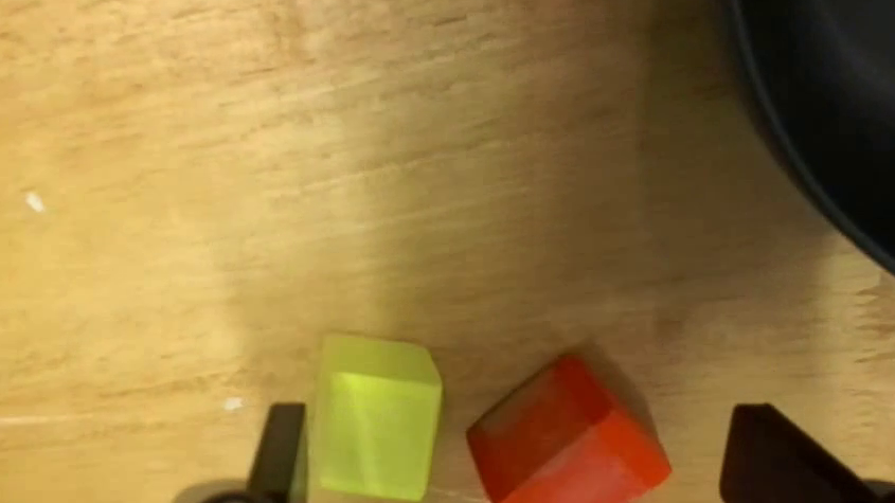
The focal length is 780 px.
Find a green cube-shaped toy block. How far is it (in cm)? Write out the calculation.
Position in the image: (378, 391)
Edges: (364, 493), (386, 341)
Apparent size = sqrt((386 - 364)^2 + (493 - 341)^2) = 154 px
Actual size ≈ 4.1 cm
Depth = focal length * actual size / apparent size = 780 * 4.1 / 154 = 20.8 cm
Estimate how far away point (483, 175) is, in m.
0.198
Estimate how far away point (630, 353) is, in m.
0.213
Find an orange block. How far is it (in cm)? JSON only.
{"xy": [572, 460], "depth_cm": 19.0}
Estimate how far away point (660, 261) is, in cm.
20.3
